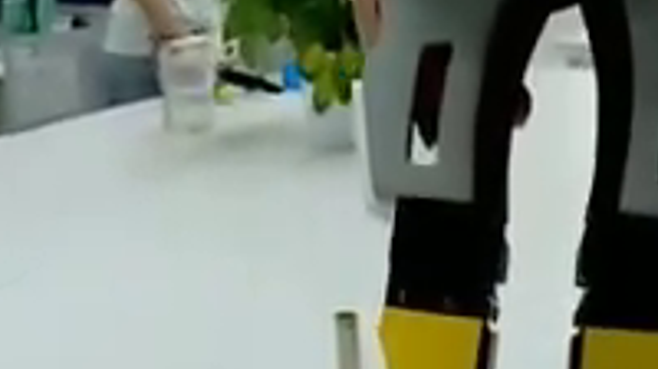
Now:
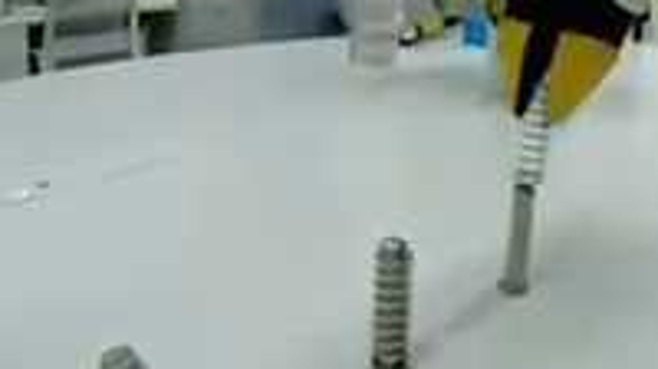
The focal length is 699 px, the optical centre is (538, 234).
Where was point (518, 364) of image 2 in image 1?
out of view
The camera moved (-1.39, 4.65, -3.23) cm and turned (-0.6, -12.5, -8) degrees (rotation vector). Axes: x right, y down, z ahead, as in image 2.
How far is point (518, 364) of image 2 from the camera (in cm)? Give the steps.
Same point in image 1: out of view, so can't triangulate
Estimated depth ≈ 30.6 cm
